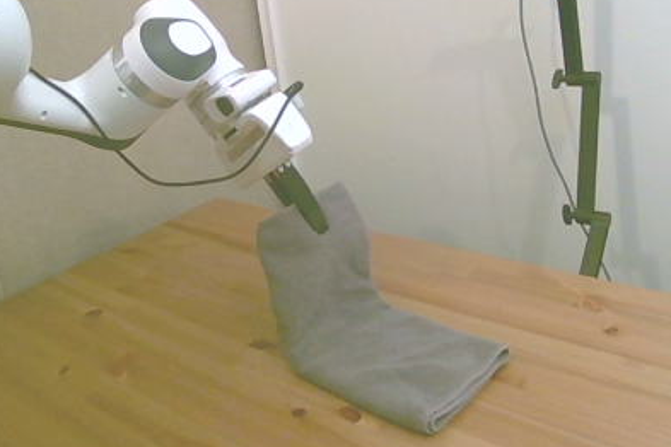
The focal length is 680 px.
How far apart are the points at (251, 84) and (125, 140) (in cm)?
16.1
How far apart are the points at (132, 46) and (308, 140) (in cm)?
21.3
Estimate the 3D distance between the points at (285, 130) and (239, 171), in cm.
16.7
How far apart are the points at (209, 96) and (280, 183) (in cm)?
13.8
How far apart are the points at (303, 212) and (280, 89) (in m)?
0.16
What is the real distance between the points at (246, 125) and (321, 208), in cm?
14.1
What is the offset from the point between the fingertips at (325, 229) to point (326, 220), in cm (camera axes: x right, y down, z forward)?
0.2, -1.1, -0.5
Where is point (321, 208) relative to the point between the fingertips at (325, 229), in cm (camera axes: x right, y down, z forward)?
-0.4, -2.6, -0.6
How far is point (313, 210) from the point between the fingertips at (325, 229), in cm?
3.1
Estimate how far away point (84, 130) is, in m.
0.74
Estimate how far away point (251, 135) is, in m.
0.81
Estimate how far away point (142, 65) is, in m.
0.70
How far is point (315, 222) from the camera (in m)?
0.82
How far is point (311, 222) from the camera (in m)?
0.82
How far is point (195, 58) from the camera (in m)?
0.73
